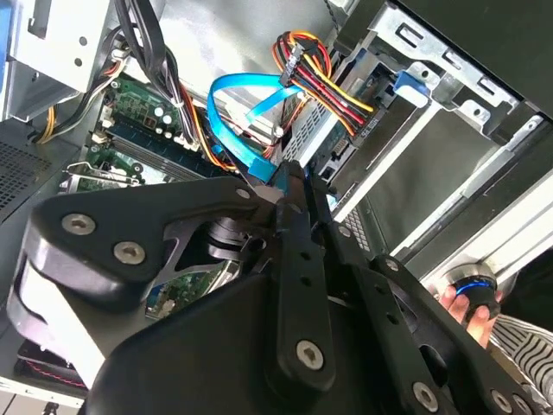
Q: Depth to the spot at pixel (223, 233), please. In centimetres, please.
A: 10.6 centimetres
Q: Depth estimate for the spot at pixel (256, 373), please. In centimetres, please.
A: 6.3 centimetres
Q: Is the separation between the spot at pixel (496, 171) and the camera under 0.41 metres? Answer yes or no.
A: Yes
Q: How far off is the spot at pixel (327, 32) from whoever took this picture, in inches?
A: 11.7 inches
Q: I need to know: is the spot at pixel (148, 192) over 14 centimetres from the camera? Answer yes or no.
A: No
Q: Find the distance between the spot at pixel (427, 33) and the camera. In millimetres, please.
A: 141 millimetres
